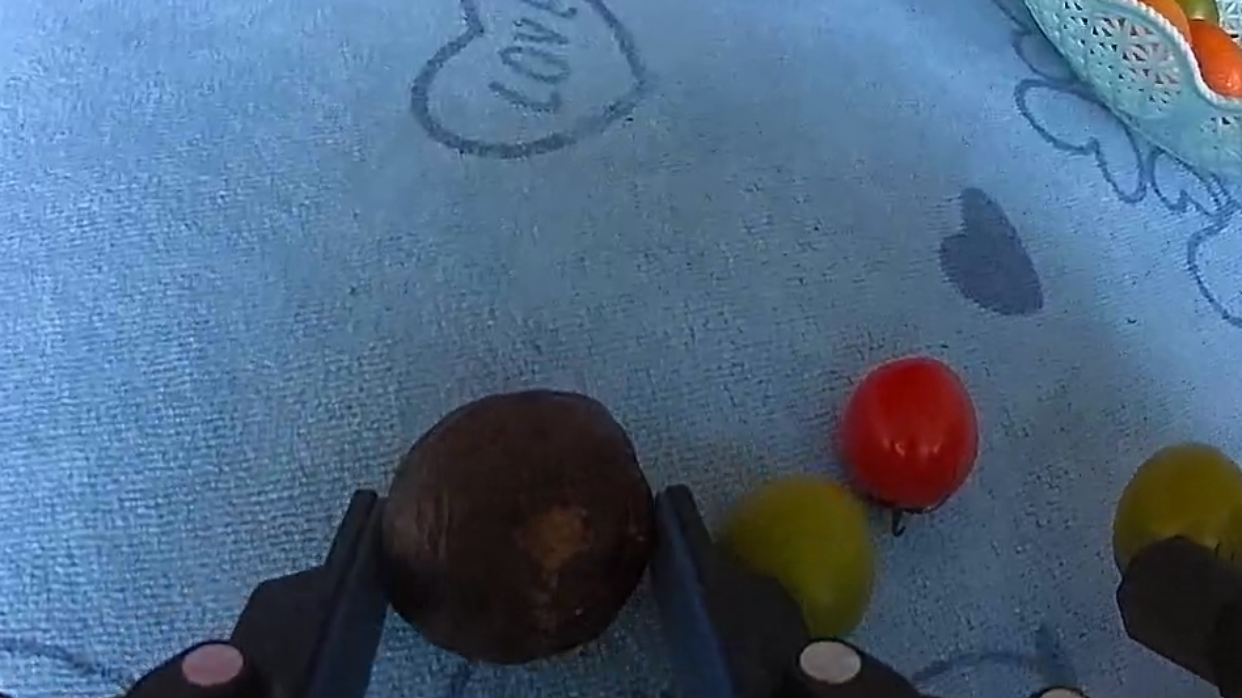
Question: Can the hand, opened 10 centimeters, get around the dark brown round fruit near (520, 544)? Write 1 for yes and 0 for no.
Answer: 1

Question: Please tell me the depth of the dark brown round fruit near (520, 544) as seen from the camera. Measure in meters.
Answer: About 0.101 meters from the camera.

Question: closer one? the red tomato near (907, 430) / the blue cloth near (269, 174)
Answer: The red tomato, it seems.

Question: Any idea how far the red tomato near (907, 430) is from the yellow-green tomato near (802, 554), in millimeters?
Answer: My estimate is 33 millimeters.

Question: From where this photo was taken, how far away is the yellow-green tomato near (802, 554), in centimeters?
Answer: Roughly 11.1 centimeters.

